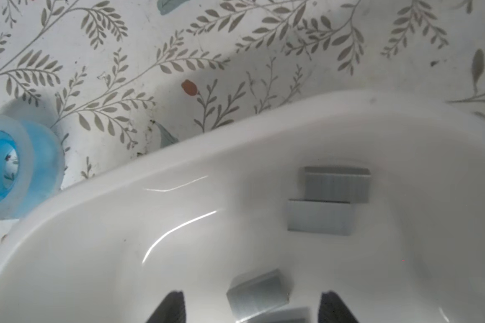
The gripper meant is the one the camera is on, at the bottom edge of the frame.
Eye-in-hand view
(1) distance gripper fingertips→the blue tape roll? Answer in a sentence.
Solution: The straight-line distance between the gripper tips and the blue tape roll is 15.5 centimeters.
